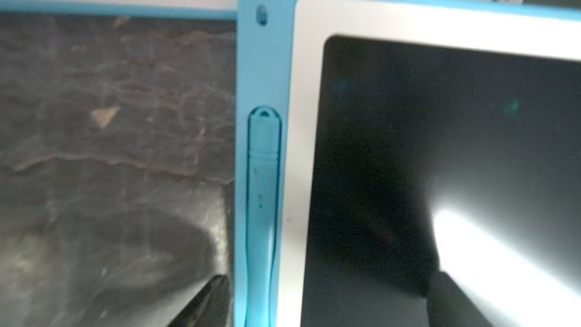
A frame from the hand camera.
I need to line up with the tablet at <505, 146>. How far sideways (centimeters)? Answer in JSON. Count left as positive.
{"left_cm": -5.3}
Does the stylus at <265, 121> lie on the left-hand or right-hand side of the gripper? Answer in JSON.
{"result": "left"}
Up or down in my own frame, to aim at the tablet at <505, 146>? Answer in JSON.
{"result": "up"}
